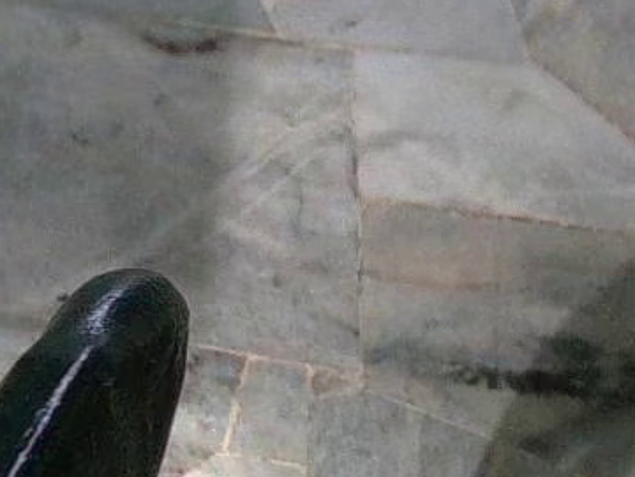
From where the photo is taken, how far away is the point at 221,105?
74.0 cm

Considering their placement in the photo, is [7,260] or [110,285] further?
[7,260]

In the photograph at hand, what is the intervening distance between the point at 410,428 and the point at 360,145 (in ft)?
0.908

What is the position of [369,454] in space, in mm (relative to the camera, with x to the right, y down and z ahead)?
(48, 196, 642)

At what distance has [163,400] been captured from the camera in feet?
0.308

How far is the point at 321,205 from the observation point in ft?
2.308

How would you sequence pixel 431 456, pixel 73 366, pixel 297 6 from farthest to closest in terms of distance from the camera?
pixel 297 6
pixel 431 456
pixel 73 366

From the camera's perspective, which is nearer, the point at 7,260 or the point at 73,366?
the point at 73,366

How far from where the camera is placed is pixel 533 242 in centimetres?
67.5

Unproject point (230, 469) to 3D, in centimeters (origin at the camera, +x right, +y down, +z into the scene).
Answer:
(-7.8, 21.0, 65.2)

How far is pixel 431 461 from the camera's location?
63.5 centimetres

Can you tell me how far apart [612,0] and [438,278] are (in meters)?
0.345

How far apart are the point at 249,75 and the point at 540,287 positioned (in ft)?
1.177

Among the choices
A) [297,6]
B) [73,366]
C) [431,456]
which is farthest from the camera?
[297,6]

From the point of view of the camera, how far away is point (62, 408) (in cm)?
6.7

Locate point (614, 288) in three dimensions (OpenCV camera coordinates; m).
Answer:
(0.282, 0.047, 0.658)

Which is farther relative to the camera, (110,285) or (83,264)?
(83,264)

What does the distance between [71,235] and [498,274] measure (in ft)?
1.361

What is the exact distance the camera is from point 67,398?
6.9cm

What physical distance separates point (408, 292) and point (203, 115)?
272mm

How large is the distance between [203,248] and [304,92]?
0.609 feet

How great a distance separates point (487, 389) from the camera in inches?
25.41

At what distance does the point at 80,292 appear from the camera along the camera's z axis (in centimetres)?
9.2
